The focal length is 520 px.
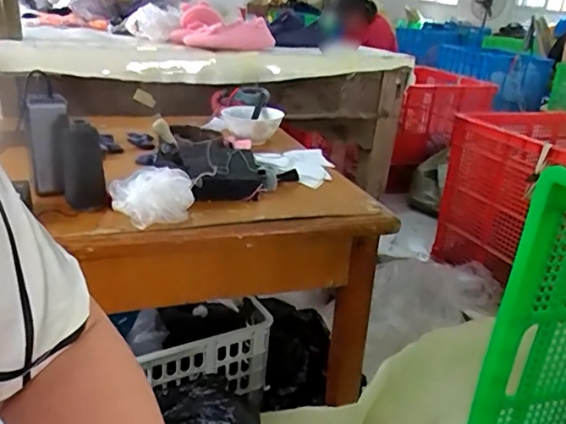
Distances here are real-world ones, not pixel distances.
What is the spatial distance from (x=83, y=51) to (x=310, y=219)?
2.400 feet

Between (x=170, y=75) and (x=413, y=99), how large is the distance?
5.730ft

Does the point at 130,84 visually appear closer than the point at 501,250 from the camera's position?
Yes

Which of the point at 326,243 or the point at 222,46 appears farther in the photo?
the point at 222,46

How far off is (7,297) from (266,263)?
0.423m

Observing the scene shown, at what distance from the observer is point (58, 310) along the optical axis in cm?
31.6

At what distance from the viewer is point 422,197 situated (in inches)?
84.52

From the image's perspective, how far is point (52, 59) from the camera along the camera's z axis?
111.5cm

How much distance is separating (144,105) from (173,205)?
0.649 metres

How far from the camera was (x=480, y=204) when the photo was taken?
1.634 m

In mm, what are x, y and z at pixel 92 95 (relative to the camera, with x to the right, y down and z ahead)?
(-454, -280, 1240)

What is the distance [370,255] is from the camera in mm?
776

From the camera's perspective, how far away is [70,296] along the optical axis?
1.076ft

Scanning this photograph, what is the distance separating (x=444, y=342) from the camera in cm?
122.8

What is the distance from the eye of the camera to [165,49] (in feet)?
4.220

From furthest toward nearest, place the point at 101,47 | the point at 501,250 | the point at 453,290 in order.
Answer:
the point at 501,250
the point at 453,290
the point at 101,47

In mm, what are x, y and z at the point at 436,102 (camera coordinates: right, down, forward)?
(744, -529, 2490)

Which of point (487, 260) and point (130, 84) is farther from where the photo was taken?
point (487, 260)

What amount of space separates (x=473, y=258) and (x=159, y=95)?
1107 mm

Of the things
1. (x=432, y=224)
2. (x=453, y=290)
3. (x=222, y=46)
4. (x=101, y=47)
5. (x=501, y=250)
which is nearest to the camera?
(x=101, y=47)

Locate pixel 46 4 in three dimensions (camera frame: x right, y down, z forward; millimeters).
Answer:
(-979, -861, 2158)

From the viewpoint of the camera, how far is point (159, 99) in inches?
47.95

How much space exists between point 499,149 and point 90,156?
128.9 centimetres
